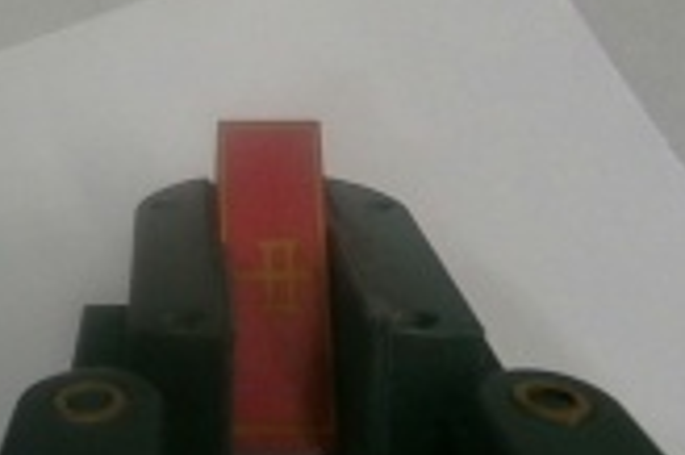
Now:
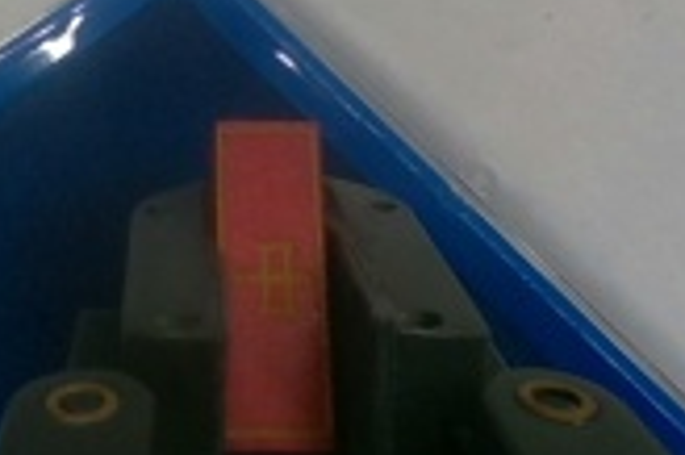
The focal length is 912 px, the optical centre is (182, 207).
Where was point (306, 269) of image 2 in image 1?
moved
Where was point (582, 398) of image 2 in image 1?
on the gripper
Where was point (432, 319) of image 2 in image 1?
on the gripper
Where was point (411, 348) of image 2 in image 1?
on the gripper
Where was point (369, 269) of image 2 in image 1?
on the gripper
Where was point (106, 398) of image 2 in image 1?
on the gripper
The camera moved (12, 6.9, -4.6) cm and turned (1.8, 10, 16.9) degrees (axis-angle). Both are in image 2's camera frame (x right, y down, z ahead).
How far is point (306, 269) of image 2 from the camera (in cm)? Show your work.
Same point in image 1: it moved, so can't triangulate
Depth by eye ≈ 9.2 cm
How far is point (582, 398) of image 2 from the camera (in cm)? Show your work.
Same point in image 1: it moves with the camera, so can't triangulate
Depth by eye ≈ 7.1 cm
